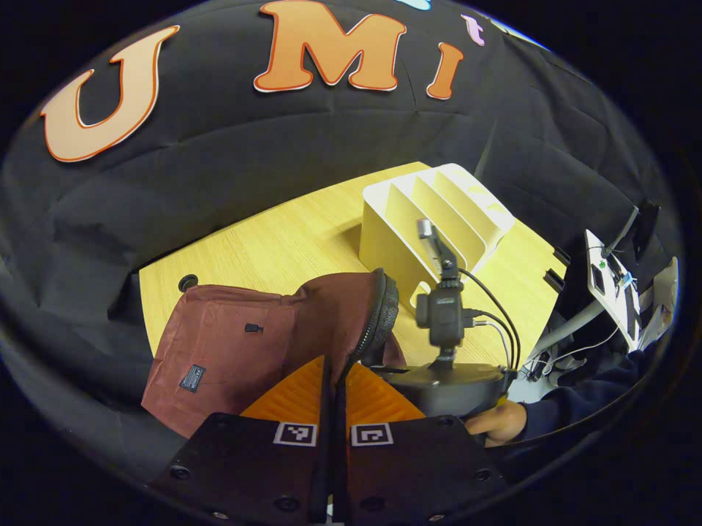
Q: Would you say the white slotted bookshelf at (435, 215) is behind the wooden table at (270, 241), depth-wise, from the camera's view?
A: No.
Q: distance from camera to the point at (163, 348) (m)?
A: Somewhere near 0.267 metres.
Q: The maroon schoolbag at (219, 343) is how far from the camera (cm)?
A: The camera is 31.0 centimetres from the maroon schoolbag at (219, 343).
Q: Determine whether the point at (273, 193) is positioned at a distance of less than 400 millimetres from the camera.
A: No.
